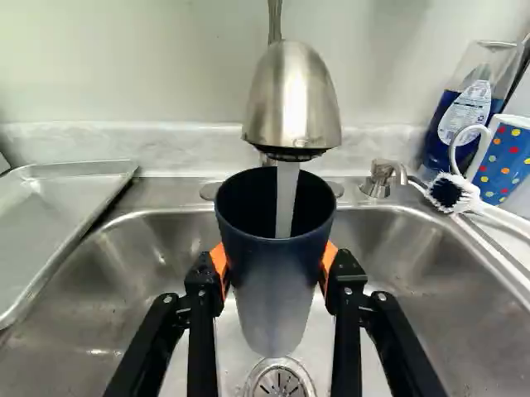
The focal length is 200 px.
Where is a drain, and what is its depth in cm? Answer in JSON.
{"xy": [280, 384], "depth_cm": 31.2}
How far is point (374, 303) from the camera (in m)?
0.117
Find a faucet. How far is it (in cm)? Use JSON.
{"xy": [295, 99], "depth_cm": 9.0}
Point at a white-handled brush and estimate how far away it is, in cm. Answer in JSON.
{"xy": [454, 192], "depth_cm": 30.8}
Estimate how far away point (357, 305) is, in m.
0.115
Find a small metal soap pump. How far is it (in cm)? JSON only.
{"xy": [377, 180], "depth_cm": 36.3}
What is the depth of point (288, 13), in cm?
30.0
